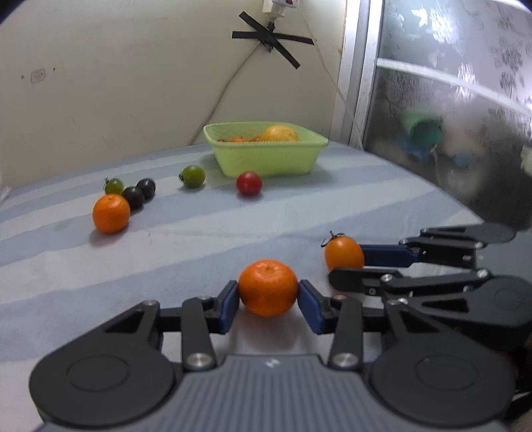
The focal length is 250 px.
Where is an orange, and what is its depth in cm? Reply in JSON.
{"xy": [266, 284], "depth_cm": 13.2}
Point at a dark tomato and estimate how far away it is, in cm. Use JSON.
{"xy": [248, 182], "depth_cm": 27.8}
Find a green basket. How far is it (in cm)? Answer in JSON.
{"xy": [272, 158], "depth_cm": 31.9}
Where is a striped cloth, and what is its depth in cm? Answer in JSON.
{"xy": [67, 278], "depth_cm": 15.2}
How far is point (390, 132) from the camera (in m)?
0.590
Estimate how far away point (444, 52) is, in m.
0.361
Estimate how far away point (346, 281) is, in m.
0.166
